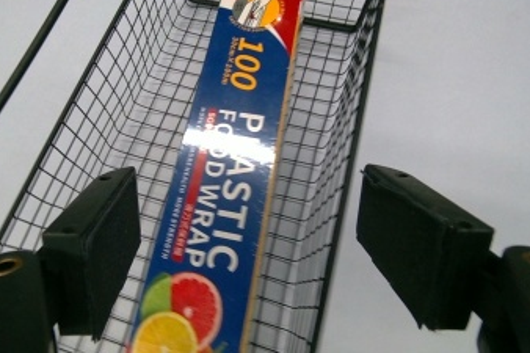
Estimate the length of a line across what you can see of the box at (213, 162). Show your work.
Actual span ≈ 5.1 cm
Opposite edges: (180, 153), (273, 178)
Span in pixels = sqrt((273 - 180)^2 + (178 - 153)^2) = 96 px
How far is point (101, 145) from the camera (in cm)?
25.5
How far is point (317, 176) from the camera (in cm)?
23.1
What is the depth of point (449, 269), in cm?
6.4
